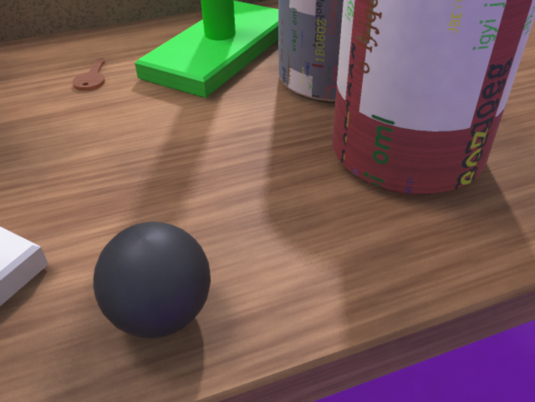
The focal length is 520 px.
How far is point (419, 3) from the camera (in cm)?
19.4
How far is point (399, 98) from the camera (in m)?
0.222
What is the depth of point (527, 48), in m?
0.380
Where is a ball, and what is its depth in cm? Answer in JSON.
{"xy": [151, 280], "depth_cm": 17.3}
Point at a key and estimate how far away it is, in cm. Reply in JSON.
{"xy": [90, 78], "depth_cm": 35.1}
